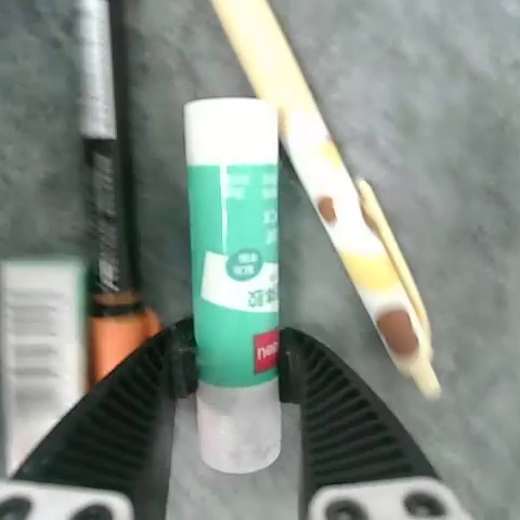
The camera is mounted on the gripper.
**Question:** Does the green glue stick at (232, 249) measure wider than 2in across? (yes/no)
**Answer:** No.

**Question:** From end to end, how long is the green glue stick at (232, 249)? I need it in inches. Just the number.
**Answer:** 3.2

